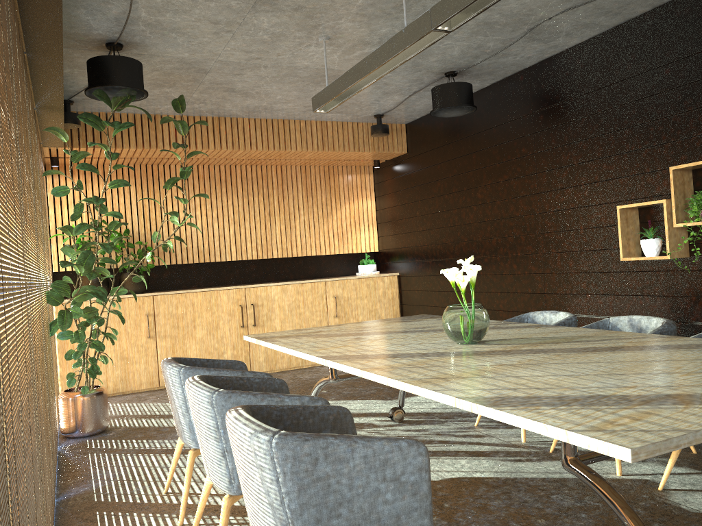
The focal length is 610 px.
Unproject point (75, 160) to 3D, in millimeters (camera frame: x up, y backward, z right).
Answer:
(969, -5745, -2608)

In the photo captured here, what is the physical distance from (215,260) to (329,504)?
722 cm

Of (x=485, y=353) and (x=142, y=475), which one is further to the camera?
(x=142, y=475)

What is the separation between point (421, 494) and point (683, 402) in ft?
3.14

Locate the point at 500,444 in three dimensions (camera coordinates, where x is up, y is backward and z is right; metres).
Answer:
(-1.40, -4.70, 1.16)

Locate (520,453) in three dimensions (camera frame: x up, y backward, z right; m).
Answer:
(-1.40, -4.45, 1.24)

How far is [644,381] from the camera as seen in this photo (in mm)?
2409

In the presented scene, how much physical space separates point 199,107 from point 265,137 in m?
1.06

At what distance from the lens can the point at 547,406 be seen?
2.13m

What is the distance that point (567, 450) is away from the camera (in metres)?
2.48

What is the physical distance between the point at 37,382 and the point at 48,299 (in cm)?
251

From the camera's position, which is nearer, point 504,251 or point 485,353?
point 485,353

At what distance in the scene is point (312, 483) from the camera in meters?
2.05

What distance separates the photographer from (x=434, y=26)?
3733mm

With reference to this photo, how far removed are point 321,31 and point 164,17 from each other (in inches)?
51.5

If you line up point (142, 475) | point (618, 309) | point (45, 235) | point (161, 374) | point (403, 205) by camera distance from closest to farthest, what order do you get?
point (142, 475) < point (618, 309) < point (45, 235) < point (161, 374) < point (403, 205)

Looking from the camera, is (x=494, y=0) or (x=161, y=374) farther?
(x=161, y=374)

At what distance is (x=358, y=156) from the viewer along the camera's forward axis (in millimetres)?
9080

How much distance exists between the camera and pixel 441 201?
836 centimetres

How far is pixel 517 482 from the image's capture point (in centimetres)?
390

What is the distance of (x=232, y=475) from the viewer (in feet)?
9.40

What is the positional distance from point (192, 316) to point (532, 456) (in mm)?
5173

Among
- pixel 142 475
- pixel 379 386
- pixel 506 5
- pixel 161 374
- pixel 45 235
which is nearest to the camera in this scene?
pixel 142 475
